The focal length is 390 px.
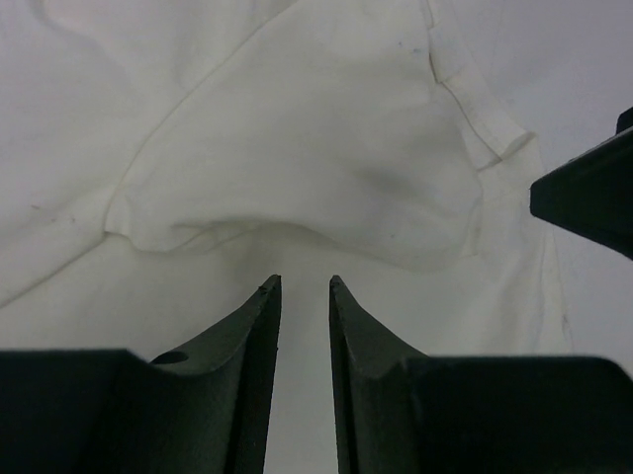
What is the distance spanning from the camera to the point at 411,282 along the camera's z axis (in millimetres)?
226

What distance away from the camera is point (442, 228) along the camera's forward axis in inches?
9.14

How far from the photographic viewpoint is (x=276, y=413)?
0.20m

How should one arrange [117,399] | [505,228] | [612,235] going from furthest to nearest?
[505,228]
[612,235]
[117,399]

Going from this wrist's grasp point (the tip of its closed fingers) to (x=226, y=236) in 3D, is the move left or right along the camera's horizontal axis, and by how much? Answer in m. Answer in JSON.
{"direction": "left", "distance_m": 0.040}

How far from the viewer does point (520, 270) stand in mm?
252

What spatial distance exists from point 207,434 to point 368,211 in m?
0.17

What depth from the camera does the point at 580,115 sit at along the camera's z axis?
0.912 ft

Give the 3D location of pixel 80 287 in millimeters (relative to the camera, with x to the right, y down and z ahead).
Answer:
(-108, 21, 170)

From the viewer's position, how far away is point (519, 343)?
0.25 metres

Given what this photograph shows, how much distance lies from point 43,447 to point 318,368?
18.4cm

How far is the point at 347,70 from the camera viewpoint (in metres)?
0.21

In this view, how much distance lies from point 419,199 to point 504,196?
6.4 cm

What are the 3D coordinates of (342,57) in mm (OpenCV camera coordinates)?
(11, -101, 212)

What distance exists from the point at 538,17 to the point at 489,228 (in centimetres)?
15.8

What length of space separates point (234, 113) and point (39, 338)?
0.442 feet

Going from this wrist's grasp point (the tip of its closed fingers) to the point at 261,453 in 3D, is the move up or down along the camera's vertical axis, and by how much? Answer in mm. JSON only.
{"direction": "down", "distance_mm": 36}

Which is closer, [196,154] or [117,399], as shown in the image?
[117,399]

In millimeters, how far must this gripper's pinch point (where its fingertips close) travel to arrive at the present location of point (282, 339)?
59

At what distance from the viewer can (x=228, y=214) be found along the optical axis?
191 mm

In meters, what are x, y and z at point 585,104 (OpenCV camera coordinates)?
(0.192, -0.100, 0.280)

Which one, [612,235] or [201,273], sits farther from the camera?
[201,273]

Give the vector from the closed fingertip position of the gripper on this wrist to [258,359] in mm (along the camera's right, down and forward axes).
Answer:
(-9, 7, -48)

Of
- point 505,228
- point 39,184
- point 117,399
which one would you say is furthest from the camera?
point 505,228

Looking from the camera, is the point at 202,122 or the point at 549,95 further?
the point at 549,95

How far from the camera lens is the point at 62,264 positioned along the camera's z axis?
168 millimetres

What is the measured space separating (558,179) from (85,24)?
20.4cm
